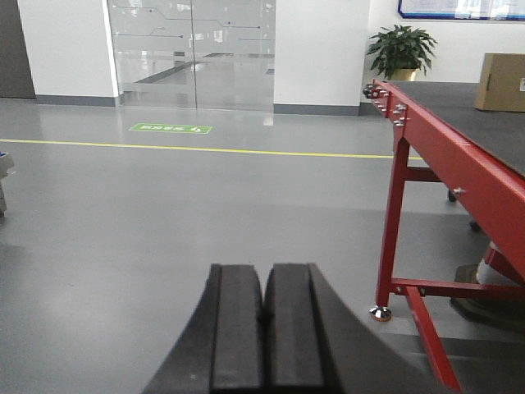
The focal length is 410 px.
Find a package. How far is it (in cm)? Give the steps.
Position in the image: (502, 82)
Endpoints: (499, 53), (499, 111)
Size in pixels = 111 - 53 = 58 px
True size ≈ 15.7 cm
Distance = focal length · true size / size in pixels = 410 · 15.7 / 58 = 111.0 cm
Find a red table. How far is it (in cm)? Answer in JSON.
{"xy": [459, 157], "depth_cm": 80.5}
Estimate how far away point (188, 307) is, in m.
1.48
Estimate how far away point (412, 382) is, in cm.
7.3
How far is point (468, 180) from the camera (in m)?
0.76
